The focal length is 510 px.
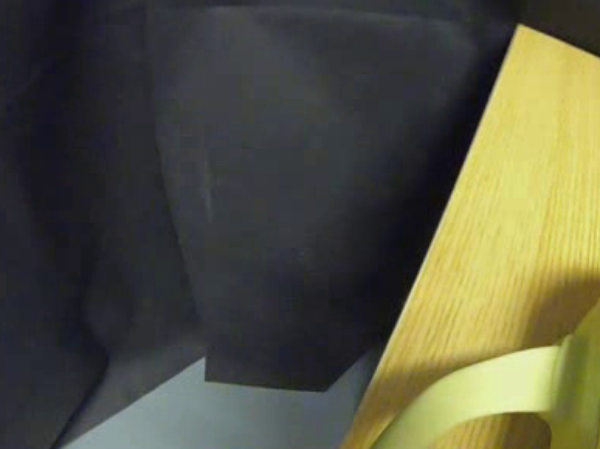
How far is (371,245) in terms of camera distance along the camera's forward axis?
0.69m

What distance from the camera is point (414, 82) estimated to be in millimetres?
535

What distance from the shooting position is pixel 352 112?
1.852 ft

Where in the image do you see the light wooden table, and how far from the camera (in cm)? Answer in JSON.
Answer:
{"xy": [540, 183], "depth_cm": 28.9}

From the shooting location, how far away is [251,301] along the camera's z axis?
2.541ft

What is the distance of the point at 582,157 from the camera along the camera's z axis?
319 millimetres

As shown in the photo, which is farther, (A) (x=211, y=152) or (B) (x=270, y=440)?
(B) (x=270, y=440)

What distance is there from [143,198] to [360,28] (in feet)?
1.23

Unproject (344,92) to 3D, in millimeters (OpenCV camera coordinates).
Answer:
(49, -174, 550)

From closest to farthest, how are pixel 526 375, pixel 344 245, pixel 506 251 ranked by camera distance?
1. pixel 526 375
2. pixel 506 251
3. pixel 344 245

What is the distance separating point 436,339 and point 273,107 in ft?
1.43

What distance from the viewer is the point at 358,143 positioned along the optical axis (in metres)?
0.59

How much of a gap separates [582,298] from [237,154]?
465 millimetres

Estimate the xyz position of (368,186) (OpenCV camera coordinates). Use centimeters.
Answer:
(8.6, -5.5, 62.3)

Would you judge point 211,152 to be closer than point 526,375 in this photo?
No

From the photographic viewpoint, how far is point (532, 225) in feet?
0.86

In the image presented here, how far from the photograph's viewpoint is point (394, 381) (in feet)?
0.61

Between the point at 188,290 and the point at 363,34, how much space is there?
20.24 inches
